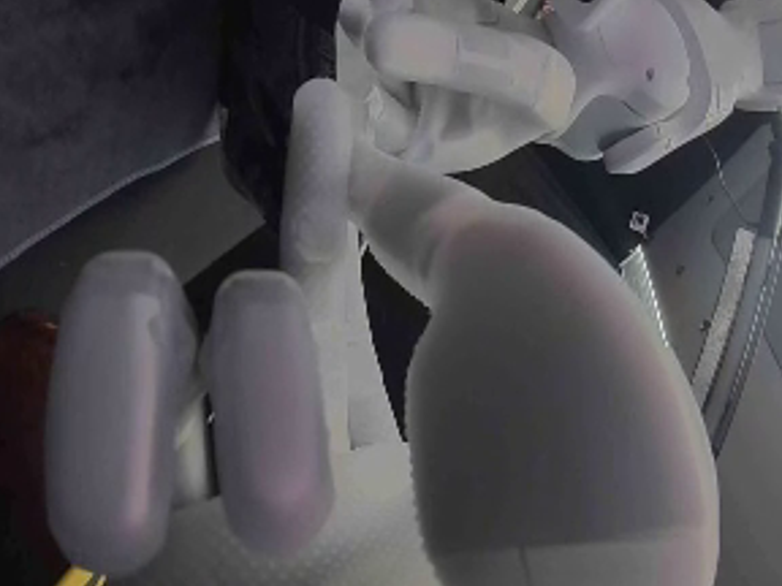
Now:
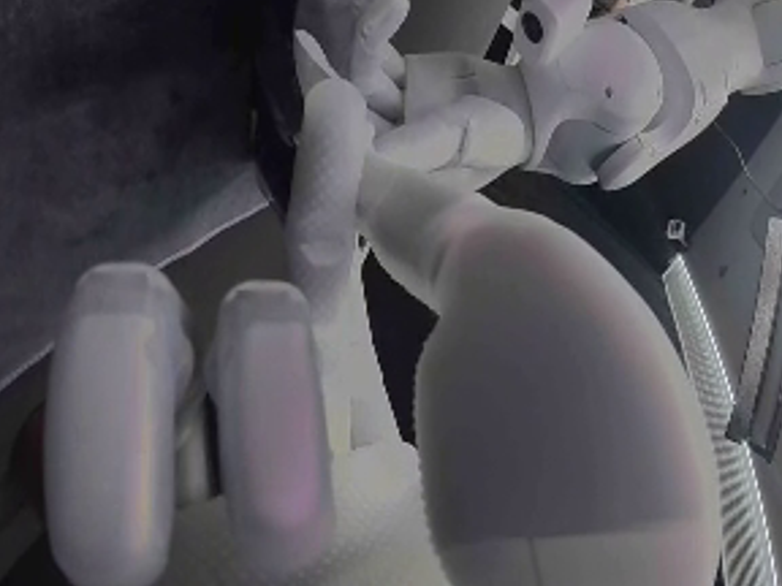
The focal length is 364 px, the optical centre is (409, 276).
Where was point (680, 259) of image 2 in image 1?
[639, 251]
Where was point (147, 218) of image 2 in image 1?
[119, 122]
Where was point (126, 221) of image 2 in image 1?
[94, 123]
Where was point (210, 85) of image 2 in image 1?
out of view
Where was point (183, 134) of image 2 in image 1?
[169, 30]
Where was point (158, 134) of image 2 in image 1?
[142, 25]
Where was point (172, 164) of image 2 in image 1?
[152, 63]
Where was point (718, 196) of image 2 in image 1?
[684, 197]
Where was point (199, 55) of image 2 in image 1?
out of view
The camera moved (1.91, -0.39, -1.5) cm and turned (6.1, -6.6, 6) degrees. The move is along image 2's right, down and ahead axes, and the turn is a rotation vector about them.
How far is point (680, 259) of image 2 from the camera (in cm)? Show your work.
In image 1: (639, 251)
Lens distortion: too large to triangulate
Depth by eye ~ 241.0 cm
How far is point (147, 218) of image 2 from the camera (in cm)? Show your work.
In image 1: (119, 122)
Lens distortion: too large to triangulate
Depth by eye ~ 18.1 cm
